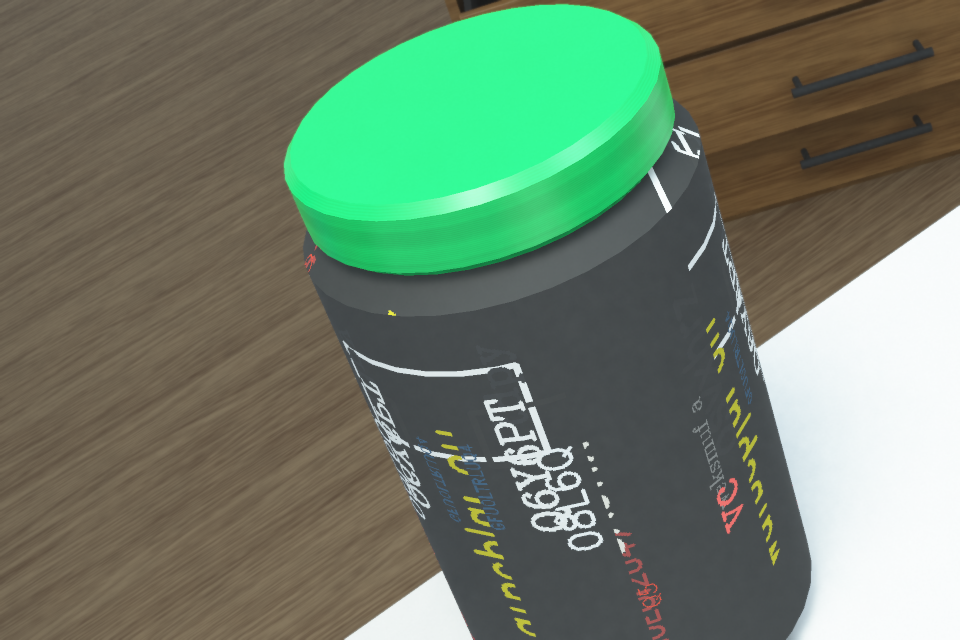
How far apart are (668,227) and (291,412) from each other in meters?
1.683

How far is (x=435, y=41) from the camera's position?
316mm

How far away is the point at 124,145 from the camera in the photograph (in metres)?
2.728

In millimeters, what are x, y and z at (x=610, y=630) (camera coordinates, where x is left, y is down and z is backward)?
(-26, 61, -316)

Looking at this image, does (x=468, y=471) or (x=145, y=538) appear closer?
(x=468, y=471)

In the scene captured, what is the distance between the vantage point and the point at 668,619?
0.315m

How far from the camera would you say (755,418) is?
1.032 ft

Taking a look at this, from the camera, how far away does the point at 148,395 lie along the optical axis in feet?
6.781

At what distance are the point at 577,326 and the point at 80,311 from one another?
2113 millimetres

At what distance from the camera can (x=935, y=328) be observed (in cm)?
41.2

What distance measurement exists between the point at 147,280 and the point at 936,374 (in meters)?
2.010

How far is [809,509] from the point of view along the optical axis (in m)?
0.374

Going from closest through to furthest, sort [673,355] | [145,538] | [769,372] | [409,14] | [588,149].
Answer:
[588,149] < [673,355] < [769,372] < [145,538] < [409,14]

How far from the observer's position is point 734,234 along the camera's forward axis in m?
1.951

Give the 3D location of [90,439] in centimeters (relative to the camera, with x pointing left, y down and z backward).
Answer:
(49.4, 15.1, -202.6)

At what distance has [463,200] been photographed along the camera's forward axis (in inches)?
10.39

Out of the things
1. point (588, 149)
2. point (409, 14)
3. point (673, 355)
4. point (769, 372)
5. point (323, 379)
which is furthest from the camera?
point (409, 14)

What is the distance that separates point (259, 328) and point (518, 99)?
185.5 centimetres

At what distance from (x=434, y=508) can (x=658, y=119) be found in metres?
0.089

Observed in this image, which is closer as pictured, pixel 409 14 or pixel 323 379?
pixel 323 379

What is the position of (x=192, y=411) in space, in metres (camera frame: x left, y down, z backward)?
(0.361, 0.115, -2.005)

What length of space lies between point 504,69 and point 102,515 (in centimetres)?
167.6
